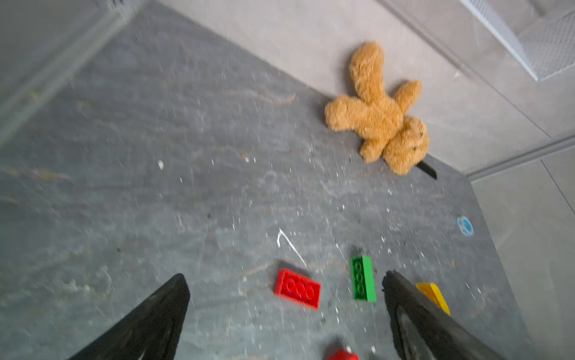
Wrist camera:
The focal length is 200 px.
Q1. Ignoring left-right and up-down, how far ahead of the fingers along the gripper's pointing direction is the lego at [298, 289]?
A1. 12.5 cm

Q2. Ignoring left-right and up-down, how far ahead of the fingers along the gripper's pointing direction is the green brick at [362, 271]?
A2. 17.3 cm

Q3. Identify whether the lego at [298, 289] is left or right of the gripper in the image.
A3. right

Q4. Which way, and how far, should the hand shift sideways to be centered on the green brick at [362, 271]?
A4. 13.0 cm right

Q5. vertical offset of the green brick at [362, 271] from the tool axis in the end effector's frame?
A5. 21.1 cm down

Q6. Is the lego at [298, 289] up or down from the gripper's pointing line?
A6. down

